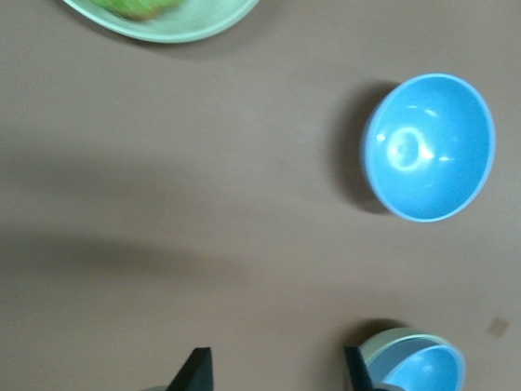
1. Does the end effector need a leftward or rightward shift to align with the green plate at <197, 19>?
left
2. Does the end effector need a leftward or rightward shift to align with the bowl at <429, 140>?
right
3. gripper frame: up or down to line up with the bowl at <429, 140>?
up
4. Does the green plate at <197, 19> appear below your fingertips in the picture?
no
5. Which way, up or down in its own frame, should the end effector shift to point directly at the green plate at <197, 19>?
up
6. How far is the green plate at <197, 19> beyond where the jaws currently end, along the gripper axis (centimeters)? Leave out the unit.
14.3
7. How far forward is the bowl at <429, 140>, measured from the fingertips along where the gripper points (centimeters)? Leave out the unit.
22.4
